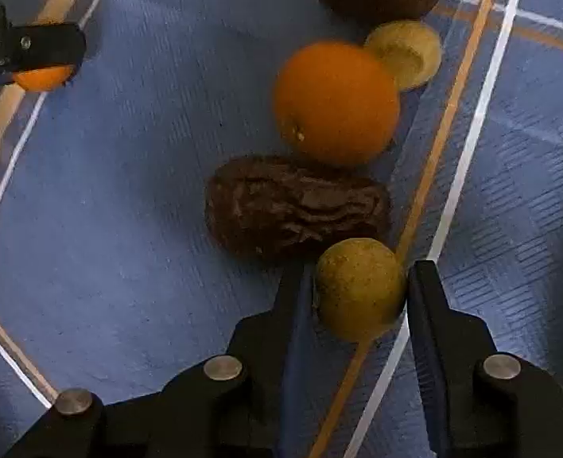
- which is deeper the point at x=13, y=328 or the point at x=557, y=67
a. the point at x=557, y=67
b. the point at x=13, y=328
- b
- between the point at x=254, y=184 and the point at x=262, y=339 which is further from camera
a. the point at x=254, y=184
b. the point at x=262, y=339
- a
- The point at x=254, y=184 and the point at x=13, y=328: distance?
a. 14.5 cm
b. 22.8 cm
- a
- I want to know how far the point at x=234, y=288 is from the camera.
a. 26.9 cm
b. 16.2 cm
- b
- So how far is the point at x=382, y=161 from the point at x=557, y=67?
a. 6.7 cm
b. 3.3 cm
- a
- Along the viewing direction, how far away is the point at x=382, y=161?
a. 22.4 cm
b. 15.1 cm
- b
